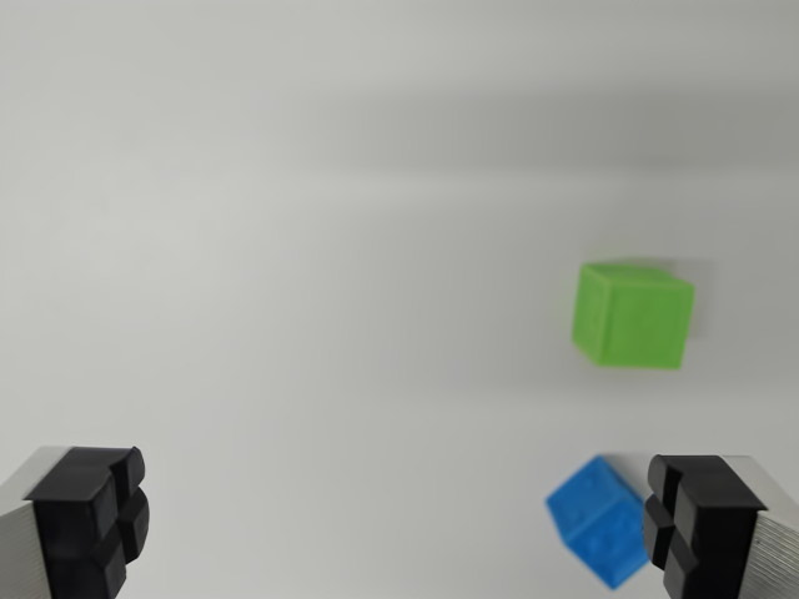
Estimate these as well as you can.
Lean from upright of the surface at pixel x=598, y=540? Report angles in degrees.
Approx. 90°.

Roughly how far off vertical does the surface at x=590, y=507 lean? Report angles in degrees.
Approx. 3°.

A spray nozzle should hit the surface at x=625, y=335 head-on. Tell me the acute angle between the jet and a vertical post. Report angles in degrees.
Approx. 1°.

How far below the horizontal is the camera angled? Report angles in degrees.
Approx. 77°.

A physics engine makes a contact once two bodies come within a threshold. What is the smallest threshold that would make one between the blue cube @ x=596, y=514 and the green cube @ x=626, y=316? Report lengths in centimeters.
Approx. 8.3 cm.

